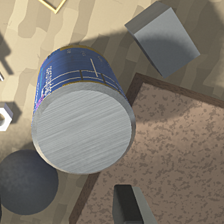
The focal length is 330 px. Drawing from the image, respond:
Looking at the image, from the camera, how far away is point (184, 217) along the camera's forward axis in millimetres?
385

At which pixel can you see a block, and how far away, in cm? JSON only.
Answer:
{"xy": [162, 38], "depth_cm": 28.2}

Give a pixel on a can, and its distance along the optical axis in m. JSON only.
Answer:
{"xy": [81, 112], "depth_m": 0.222}

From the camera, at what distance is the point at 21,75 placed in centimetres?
31.6

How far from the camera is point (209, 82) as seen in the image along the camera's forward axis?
0.352 metres

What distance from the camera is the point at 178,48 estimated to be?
0.288 meters

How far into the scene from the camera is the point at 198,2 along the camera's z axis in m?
0.315

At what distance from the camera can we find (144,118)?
1.060 feet

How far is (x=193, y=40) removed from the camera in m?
0.330

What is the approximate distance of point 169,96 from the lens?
31.7 centimetres

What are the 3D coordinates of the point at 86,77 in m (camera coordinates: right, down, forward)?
(-0.018, -0.024, 0.226)

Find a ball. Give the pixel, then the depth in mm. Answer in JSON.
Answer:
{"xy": [26, 182], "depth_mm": 299}
